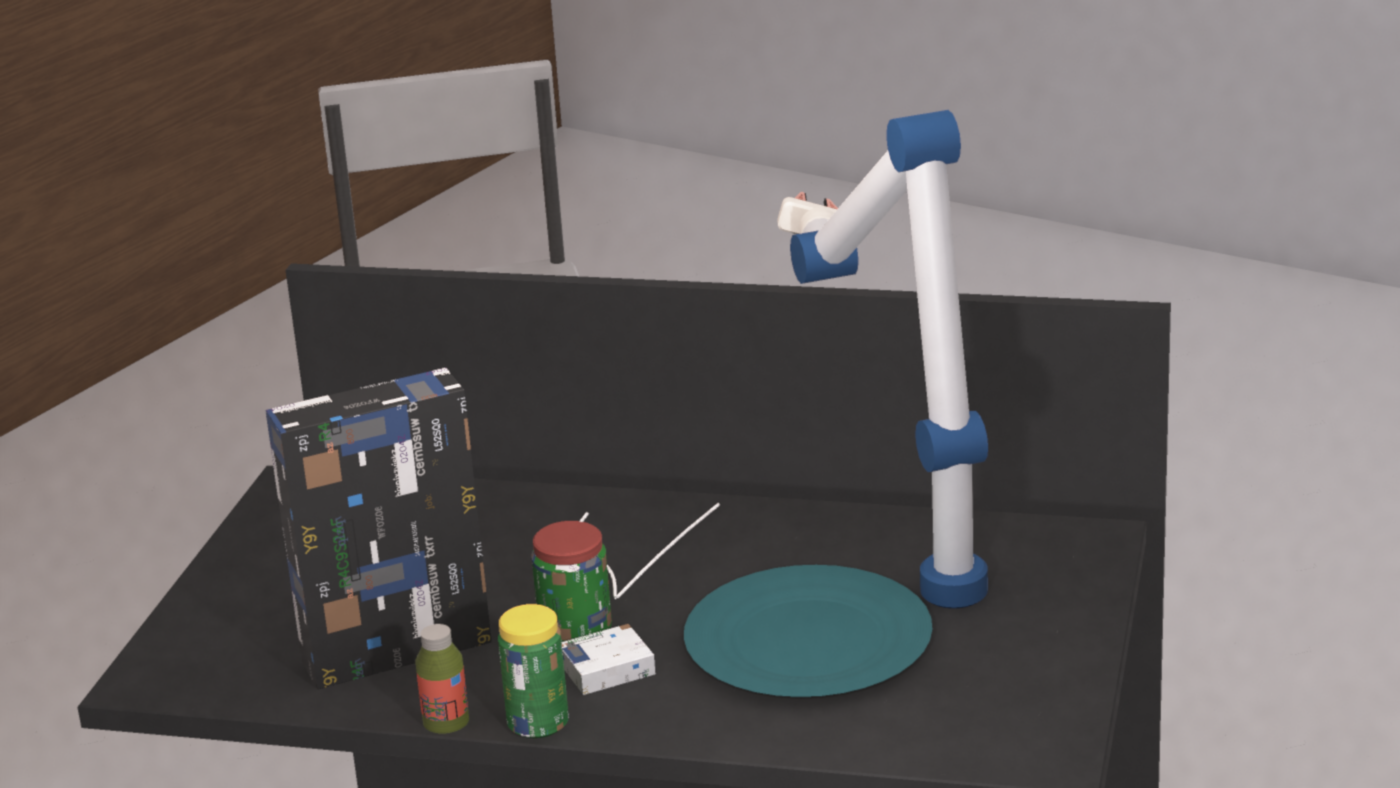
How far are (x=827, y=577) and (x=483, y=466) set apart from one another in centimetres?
62.8

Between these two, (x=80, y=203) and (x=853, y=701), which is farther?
(x=80, y=203)

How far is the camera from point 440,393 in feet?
8.883

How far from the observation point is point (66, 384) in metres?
5.597

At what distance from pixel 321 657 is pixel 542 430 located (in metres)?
0.628

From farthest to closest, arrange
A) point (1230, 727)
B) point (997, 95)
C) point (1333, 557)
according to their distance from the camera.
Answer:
point (997, 95), point (1333, 557), point (1230, 727)

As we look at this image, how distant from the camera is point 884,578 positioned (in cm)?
289.2

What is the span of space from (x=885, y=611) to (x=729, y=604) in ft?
0.555

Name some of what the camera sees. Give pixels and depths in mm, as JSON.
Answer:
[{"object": "box", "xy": [379, 523], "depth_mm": 2736}, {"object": "bottle", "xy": [441, 681], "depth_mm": 2671}]

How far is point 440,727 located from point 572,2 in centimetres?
422.2

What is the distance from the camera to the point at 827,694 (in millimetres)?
2694

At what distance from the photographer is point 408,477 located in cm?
272.8

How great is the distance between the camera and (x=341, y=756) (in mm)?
4353

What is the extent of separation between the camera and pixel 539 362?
3278 mm

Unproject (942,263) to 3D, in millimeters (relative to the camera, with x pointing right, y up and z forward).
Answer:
(250, 134, 2731)

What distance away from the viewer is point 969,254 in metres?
6.014

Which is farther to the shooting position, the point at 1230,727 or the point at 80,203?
the point at 80,203

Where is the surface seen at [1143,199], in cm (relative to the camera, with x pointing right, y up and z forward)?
(100.3, 44.0, 599.6)
